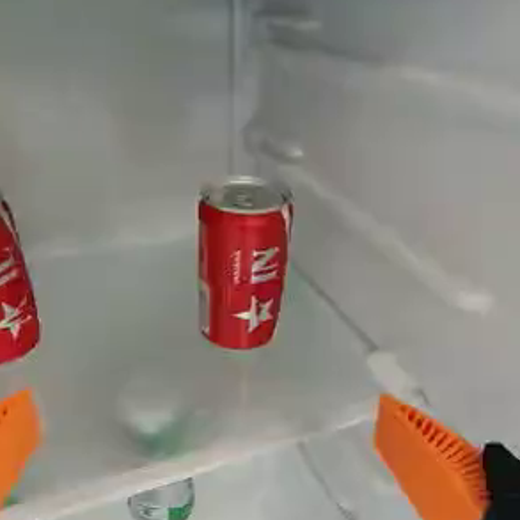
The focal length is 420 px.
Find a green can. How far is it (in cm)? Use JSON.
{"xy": [162, 508], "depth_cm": 34.3}
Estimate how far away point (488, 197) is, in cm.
19.3
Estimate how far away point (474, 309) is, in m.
0.214
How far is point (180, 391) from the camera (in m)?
0.284
